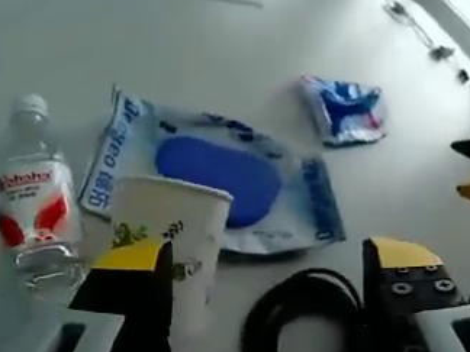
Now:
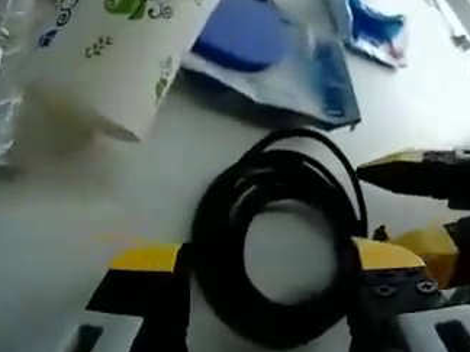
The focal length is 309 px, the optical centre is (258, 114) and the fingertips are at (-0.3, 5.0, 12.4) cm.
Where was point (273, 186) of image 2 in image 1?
[290, 308]
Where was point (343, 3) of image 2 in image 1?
[320, 105]
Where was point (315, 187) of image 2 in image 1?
[324, 297]
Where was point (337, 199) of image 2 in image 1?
[338, 301]
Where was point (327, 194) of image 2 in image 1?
[330, 300]
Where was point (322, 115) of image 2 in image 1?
[316, 241]
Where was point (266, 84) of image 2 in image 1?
[268, 230]
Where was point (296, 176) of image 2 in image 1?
[305, 296]
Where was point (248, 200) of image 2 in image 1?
[277, 316]
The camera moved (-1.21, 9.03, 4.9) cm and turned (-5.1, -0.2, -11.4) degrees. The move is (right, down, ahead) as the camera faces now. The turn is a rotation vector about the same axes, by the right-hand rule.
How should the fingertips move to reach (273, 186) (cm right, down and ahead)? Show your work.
Same point in image 1: (290, 308)
Lens distortion: too large to triangulate
Estimated depth ~ 16.0 cm
Right of the camera = (x - centre x) * depth / focal length = (273 - 258) * 16.0 / 309 = 0.8 cm
Down from the camera = (y - centre y) * depth / focal length = (186 - 114) * 16.0 / 309 = 3.7 cm
Offset = (right, down, depth) - fingertips = (0.8, 3.7, 16.0) - (-0.3, 5.0, 12.4) = (1.1, -1.3, 3.6) cm
Would closing now pinch that exact spot? no
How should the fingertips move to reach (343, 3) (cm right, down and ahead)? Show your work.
Same point in image 1: (320, 105)
Lens distortion: too large to triangulate
Estimated depth ~ 30.3 cm
Right of the camera ~ 8.9 cm
Down from the camera ~ -11.7 cm
Offset = (right, down, depth) - fingertips = (8.9, -11.7, 30.3) - (-0.3, 5.0, 12.4) = (9.2, -16.7, 17.9) cm
Would closing now pinch that exact spot? no
